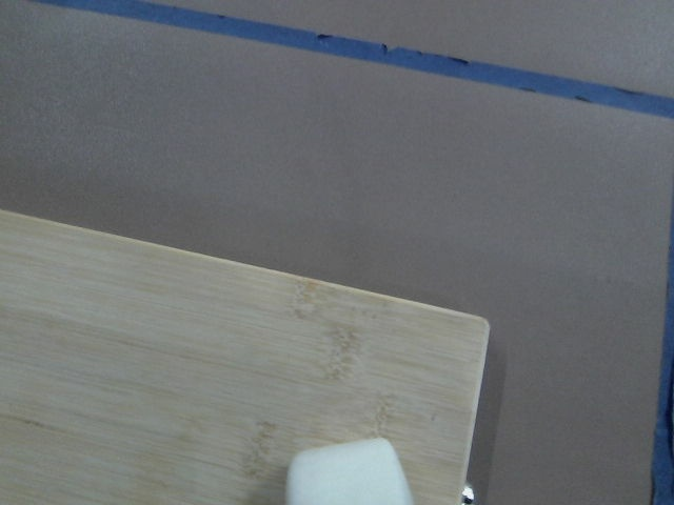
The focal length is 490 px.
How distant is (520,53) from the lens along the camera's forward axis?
0.22 metres

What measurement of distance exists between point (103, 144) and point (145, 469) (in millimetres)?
136

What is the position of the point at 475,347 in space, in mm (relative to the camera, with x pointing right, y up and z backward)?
(51, -34, -179)

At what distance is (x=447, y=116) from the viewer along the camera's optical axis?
0.704ft

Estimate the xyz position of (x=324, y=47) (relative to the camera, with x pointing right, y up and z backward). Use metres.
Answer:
(-0.005, 0.094, -0.222)

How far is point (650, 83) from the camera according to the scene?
0.22 meters

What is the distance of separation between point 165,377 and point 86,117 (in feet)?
0.40

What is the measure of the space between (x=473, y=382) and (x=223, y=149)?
0.14 metres

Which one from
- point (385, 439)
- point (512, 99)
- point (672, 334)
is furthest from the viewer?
point (512, 99)

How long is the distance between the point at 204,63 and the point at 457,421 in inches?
7.27

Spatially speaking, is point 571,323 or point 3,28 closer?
point 571,323

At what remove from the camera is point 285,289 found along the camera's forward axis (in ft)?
0.60

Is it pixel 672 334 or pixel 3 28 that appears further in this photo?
pixel 3 28

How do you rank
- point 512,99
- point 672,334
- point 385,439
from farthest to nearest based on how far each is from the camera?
point 512,99
point 672,334
point 385,439

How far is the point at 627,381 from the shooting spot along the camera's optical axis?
7.53 inches

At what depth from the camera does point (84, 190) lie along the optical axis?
0.21 metres

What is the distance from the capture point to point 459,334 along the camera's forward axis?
0.18m

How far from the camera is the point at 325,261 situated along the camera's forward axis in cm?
20.2

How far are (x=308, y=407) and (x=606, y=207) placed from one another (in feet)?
0.48

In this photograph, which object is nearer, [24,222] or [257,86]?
[24,222]

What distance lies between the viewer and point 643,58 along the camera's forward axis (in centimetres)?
21.8

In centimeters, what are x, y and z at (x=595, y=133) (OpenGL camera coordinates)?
(11.2, 5.3, -21.2)

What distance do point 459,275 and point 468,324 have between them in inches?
1.05
